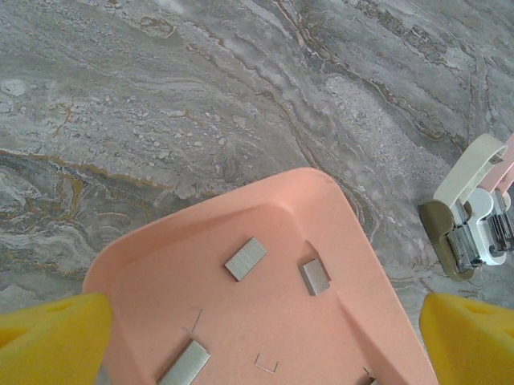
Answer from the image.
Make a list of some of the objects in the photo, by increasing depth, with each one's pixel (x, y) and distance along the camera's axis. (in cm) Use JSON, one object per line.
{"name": "silver staple block", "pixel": [194, 357], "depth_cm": 15.3}
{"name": "silver staple block", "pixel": [245, 259], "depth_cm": 17.8}
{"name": "pink plastic tray", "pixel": [320, 307], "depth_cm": 19.2}
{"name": "silver staple block", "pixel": [313, 274], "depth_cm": 19.2}
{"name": "white stapler", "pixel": [467, 224], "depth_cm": 24.1}
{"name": "pink stapler", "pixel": [496, 232], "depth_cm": 25.8}

